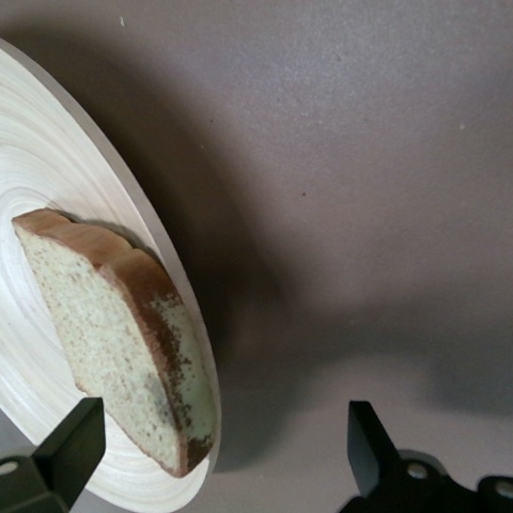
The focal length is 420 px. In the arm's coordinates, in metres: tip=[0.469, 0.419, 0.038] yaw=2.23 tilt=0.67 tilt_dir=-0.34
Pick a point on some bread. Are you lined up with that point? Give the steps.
Bread: at (124, 328)
Spot straight below the gripper: (278, 355)
Gap right in the image ≈ -0.036 m
Gap up in the image ≈ 0.035 m
Image right, in the arm's axes = (cos(yaw), sin(yaw)) = (cos(2.23), sin(2.23)) = (-0.612, 0.790)
Image up, in the arm's axes = (-sin(yaw), cos(yaw)) = (-0.790, -0.612)
Move = gap right · image right + gap up · image up = -0.036 · (-0.612, 0.790) + 0.035 · (-0.790, -0.612) = (-0.006, -0.050) m
New position = tip + move = (0.469, 0.419) + (-0.006, -0.050) = (0.463, 0.369) m
Distance to move = √((-0.006)² + (-0.050)²) = 0.050 m
Lined up (within 0.02 m)? 0.050 ≥ 0.02, so no
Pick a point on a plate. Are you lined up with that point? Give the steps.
Plate: at (5, 146)
Spot straight below the gripper: (278, 355)
Gap right in the image ≈ -0.149 m
Gap up in the image ≈ 0.085 m
Image right, in the arm's axes = (cos(yaw), sin(yaw)) = (cos(2.23), sin(2.23)) = (-0.612, 0.790)
Image up, in the arm's axes = (-sin(yaw), cos(yaw)) = (-0.790, -0.612)
Move = gap right · image right + gap up · image up = -0.149 · (-0.612, 0.790) + 0.085 · (-0.790, -0.612) = (0.024, -0.170) m
New position = tip + move = (0.469, 0.419) + (0.024, -0.170) = (0.493, 0.249) m
Distance to move = √(0.024² + (-0.170)²) = 0.172 m
Lined up (within 0.02 m)? 0.172 ≥ 0.02, so no
